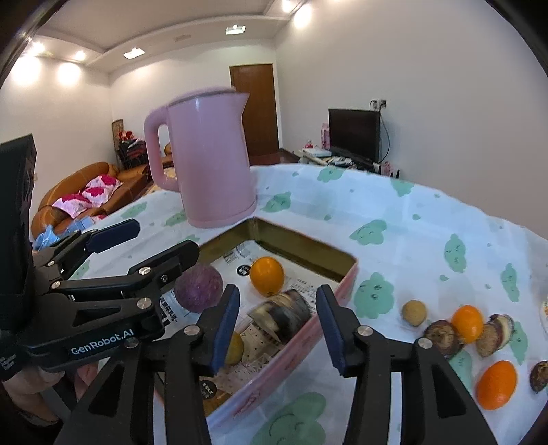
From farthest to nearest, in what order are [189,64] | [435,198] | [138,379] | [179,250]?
[189,64] > [435,198] > [179,250] > [138,379]

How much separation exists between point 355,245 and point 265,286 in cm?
14.7

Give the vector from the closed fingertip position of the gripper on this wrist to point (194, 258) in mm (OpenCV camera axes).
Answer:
(-58, -21, 7)

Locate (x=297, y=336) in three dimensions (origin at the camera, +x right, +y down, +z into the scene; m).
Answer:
(0.014, 0.066, 0.127)

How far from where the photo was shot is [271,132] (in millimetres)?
4015

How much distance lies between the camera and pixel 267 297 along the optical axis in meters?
0.21

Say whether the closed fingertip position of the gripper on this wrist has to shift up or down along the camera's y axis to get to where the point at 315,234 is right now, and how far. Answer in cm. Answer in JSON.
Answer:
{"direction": "up", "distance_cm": 3.9}

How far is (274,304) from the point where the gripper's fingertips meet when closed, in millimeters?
36

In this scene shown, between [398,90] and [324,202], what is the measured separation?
1540mm

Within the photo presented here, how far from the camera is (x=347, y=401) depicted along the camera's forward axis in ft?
0.38

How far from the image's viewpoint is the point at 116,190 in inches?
83.78

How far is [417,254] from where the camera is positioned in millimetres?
245

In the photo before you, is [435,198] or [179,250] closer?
[179,250]

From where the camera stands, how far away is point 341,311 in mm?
88

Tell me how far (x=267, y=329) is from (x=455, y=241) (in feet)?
0.98

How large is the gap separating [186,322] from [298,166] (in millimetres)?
349

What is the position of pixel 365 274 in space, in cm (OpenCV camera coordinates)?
(10.4, 4.5, 23.1)

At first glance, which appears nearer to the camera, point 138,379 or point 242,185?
point 138,379

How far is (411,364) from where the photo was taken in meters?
0.06

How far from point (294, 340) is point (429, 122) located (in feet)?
5.09

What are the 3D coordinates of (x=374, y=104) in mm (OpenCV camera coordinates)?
(832, -1125, 1403)

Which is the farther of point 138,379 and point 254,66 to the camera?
point 254,66

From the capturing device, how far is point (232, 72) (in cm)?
316.8

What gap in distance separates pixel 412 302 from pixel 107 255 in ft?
1.49

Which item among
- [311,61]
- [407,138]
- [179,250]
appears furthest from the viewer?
[311,61]

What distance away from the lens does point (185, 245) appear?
0.413 ft

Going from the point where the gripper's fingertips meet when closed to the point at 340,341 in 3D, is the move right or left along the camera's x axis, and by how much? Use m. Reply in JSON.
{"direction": "right", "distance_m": 0.023}
